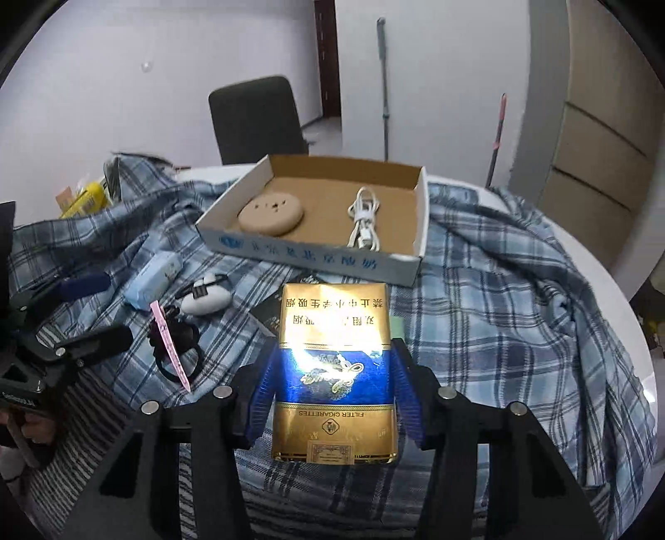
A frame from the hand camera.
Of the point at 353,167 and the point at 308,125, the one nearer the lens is the point at 353,167.
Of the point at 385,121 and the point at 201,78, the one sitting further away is the point at 201,78.
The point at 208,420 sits 6.2 cm from the camera.
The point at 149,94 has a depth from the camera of 106.9 cm.
